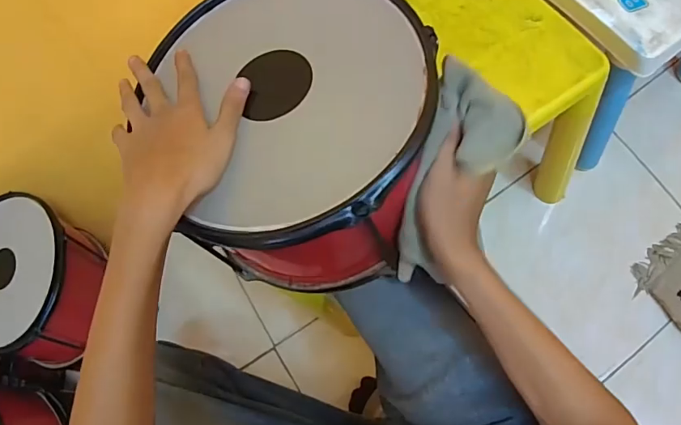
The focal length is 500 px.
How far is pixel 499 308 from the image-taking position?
0.384m

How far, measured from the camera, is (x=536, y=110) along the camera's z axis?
52.5cm

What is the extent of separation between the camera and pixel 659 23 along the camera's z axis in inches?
19.60

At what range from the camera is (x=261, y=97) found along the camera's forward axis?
39.7 centimetres

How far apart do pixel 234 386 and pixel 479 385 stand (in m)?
0.344

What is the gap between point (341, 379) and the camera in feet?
2.797

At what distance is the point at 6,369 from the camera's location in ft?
2.494

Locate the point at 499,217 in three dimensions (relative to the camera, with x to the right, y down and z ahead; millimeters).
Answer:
(292, 10, 886)

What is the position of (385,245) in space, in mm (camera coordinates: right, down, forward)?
(40, 30, 448)

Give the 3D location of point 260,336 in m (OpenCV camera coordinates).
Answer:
(-0.152, 0.232, 0.911)

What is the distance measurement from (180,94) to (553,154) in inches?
23.72

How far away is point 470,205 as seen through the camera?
391mm

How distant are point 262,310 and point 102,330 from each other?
0.631 m

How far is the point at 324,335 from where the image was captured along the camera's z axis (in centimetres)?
89.0

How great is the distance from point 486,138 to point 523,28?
28.1cm

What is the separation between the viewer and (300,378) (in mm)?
878
